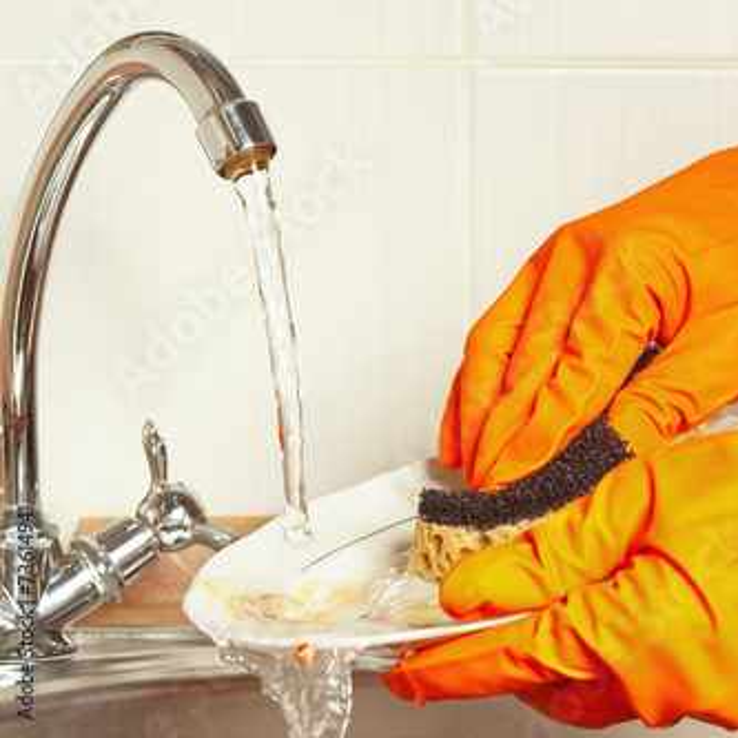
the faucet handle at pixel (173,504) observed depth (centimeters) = 75
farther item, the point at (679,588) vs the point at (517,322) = point at (517,322)
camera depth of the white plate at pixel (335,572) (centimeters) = 64
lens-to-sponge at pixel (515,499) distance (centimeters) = 62
